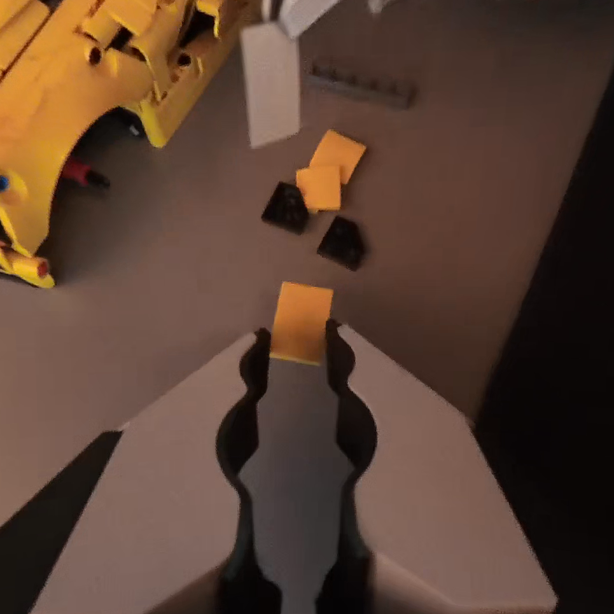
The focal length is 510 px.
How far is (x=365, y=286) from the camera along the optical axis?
0.189 m

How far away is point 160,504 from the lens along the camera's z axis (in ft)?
0.247

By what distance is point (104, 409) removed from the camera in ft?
0.564

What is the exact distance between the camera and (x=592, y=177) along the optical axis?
19.3 centimetres

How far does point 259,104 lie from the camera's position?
0.118 m

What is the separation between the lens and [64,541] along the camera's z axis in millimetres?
69

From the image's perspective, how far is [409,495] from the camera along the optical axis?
0.077 m

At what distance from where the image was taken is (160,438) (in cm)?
9.0
